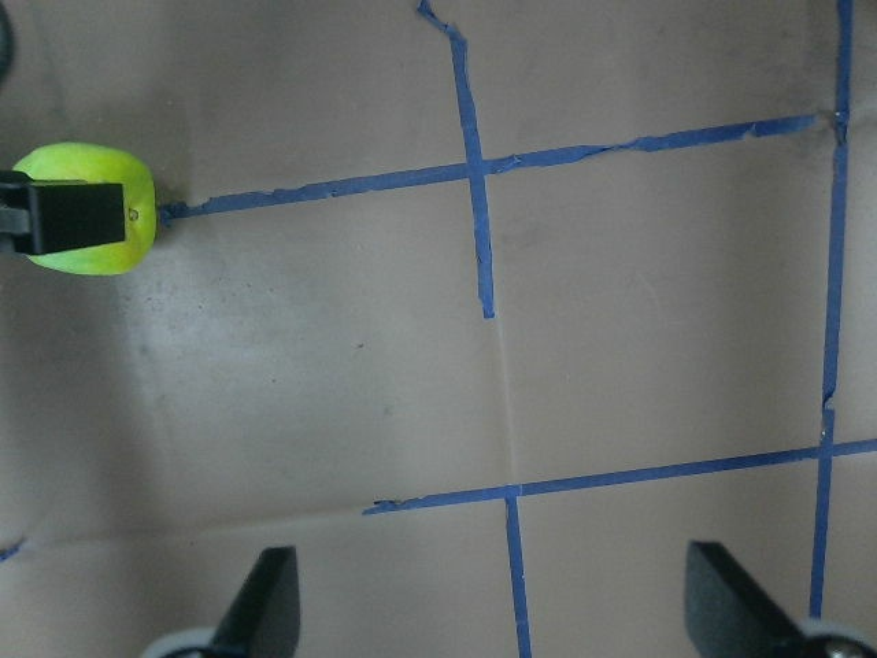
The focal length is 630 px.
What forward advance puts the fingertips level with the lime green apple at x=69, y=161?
0.204 m
